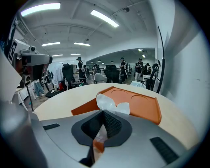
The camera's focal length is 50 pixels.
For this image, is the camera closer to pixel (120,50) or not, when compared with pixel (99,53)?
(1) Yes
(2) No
1

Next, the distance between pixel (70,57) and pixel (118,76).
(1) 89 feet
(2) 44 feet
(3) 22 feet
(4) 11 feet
3

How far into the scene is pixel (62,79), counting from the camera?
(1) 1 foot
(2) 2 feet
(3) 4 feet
3

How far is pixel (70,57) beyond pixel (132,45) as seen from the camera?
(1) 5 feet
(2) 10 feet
2

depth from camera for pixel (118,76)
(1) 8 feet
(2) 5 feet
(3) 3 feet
2

